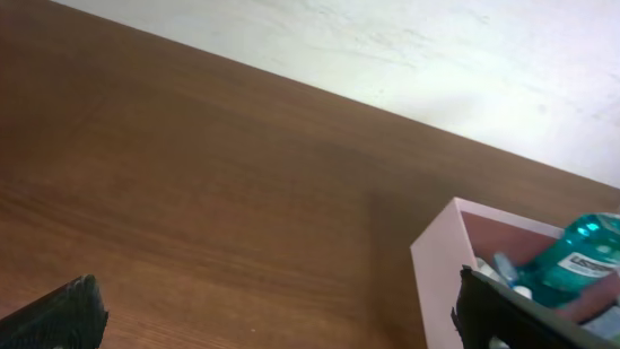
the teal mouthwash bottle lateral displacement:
12.1 inches to the right
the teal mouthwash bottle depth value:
13.9 inches
